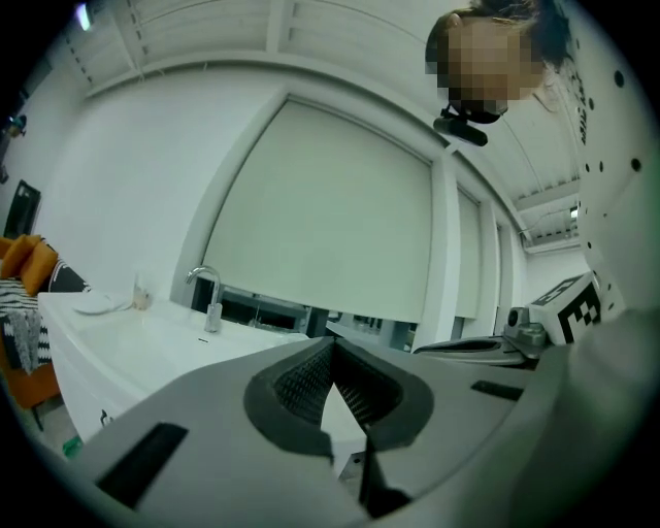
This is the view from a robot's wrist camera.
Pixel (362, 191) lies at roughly 1.034 m from the camera.
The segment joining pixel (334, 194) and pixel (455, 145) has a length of 1.488 m.
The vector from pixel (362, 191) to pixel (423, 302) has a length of 0.964 m.
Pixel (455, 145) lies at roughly 1.133 m from the camera.
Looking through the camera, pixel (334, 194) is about 0.969 m away.
